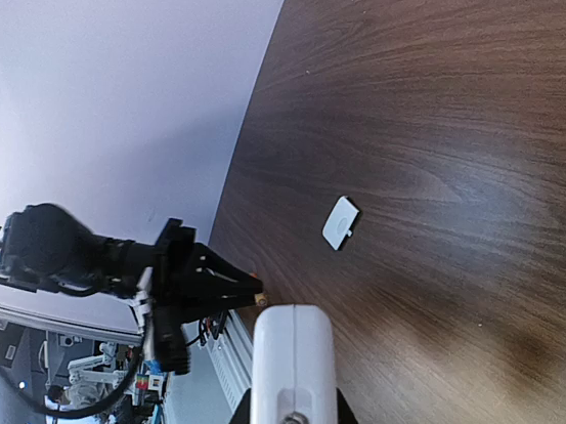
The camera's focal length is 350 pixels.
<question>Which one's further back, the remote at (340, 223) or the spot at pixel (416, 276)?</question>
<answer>The remote at (340, 223)</answer>
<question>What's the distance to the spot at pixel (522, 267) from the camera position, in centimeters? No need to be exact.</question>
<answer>18 cm</answer>
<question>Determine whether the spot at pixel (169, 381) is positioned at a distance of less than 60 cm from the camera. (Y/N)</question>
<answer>N</answer>
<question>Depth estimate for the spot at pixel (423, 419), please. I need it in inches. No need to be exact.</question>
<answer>8 in</answer>
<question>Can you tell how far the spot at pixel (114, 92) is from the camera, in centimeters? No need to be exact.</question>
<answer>70 cm</answer>
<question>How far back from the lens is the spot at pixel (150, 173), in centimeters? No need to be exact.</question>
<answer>77 cm</answer>
